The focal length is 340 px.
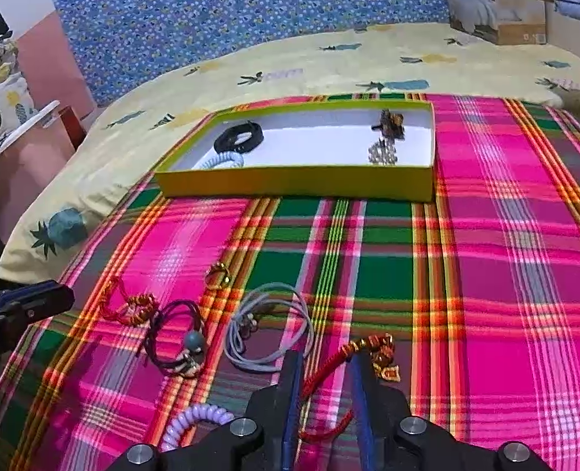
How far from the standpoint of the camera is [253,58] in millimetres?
1207

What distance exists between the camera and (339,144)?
360 mm

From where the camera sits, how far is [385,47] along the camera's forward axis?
1.065 m

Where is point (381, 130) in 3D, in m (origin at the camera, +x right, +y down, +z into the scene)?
(0.101, -0.122, 0.365)

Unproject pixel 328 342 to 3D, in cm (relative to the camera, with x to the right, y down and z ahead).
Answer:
(2.2, 6.1, 18.7)

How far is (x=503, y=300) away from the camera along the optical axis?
0.578 ft

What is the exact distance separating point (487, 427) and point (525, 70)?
105.6 cm

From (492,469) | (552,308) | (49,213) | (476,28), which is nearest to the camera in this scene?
(492,469)

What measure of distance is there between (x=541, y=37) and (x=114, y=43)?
6.134 ft

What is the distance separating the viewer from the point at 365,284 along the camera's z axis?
21.3 centimetres

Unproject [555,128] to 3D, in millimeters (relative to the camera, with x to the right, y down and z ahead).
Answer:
(326, -149, 316)

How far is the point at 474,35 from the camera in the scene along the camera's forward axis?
1.165 metres

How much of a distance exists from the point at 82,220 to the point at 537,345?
0.755 meters

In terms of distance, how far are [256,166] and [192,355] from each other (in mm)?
168

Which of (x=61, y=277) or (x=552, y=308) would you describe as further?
(x=61, y=277)

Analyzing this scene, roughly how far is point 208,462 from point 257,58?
136.8 centimetres

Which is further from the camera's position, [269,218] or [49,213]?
[49,213]

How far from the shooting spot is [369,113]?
1.226 ft

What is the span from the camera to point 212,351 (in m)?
0.200

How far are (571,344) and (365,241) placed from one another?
6.27 inches

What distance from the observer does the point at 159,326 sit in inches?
8.82

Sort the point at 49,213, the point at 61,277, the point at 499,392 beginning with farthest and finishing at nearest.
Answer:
the point at 49,213
the point at 61,277
the point at 499,392

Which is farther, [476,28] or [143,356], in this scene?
[476,28]
